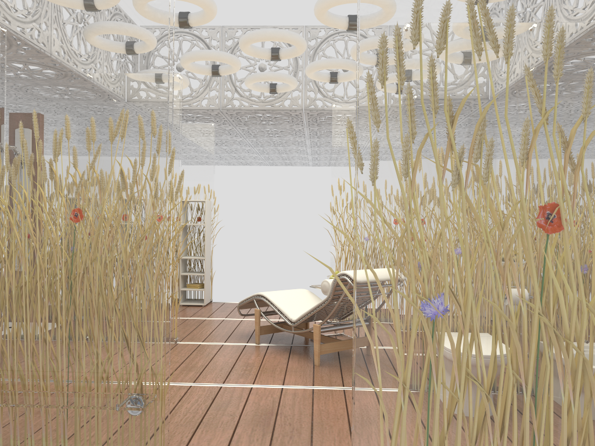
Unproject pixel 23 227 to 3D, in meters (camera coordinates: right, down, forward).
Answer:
(-1.31, 0.02, 2.47)

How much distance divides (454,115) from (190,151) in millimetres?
6660

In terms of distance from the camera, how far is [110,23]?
245 cm

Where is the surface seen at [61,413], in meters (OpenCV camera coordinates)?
(-1.13, 0.91, 2.47)

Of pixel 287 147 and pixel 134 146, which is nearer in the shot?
pixel 134 146

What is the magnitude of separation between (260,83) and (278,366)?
4250mm

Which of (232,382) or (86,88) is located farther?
(232,382)

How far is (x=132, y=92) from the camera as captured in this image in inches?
96.4

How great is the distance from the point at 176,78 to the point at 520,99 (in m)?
4.31

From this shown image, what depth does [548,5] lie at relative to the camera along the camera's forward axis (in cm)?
115

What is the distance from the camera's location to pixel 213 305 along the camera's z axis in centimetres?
722

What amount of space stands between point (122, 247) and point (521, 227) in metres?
1.87

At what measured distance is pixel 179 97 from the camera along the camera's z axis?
4.96 m

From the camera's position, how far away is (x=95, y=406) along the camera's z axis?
2.21 metres

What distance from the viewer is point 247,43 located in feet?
17.2

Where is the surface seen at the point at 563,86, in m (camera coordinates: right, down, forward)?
(0.59, -0.30, 1.14)

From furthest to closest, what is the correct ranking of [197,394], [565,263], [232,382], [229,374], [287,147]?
1. [287,147]
2. [229,374]
3. [232,382]
4. [197,394]
5. [565,263]

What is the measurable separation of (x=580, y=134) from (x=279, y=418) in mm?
2515

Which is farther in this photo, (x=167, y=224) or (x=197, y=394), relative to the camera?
(x=197, y=394)

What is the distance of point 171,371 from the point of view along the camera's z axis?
406cm

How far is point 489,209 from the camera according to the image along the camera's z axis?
115 cm

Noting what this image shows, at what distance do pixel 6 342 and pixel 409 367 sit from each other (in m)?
2.13

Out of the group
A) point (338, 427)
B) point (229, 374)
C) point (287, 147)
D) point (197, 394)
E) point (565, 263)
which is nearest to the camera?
point (565, 263)
